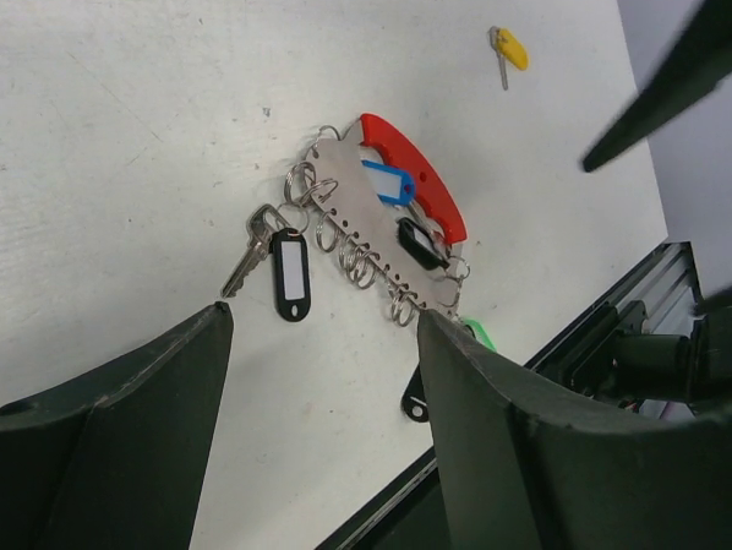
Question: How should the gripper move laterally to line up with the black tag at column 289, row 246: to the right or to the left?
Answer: left

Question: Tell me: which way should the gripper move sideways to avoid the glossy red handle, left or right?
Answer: left

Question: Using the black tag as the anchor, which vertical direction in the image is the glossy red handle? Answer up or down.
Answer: up

